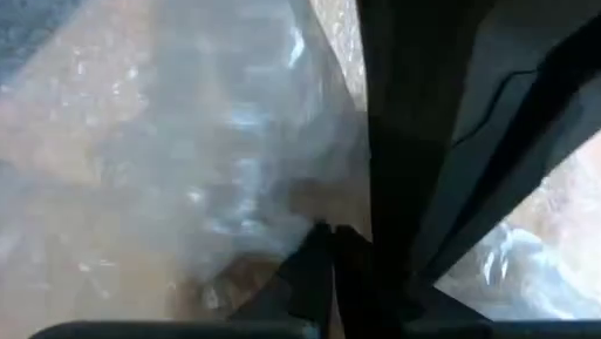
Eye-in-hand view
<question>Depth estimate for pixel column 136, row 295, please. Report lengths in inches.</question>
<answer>4.5 in</answer>
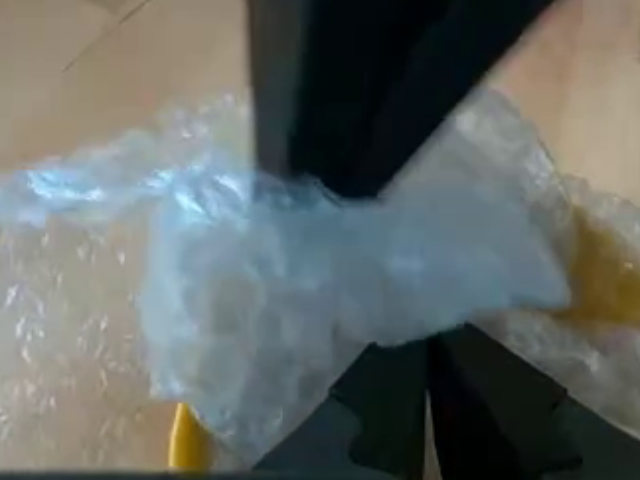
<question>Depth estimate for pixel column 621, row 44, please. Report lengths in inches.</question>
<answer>12.6 in</answer>
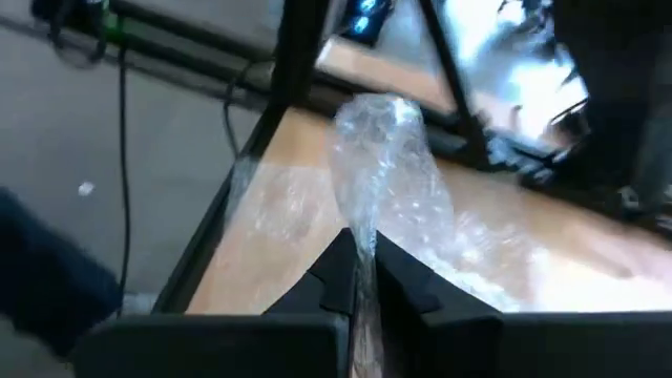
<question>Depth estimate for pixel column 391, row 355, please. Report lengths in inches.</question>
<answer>2.9 in</answer>
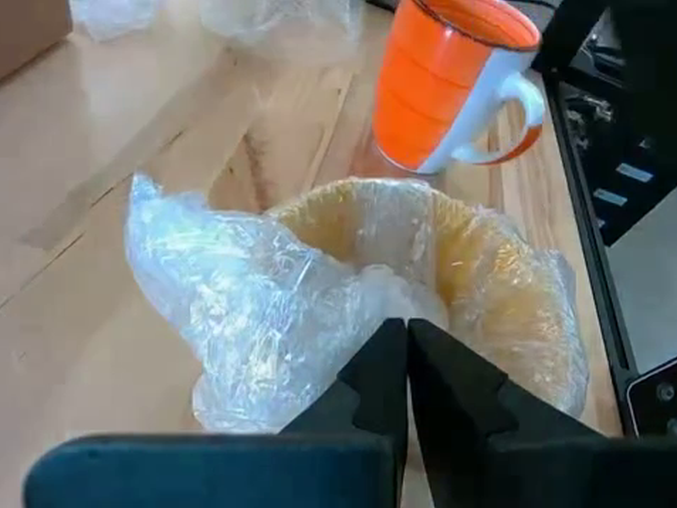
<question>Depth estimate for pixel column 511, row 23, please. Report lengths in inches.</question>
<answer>11.6 in</answer>
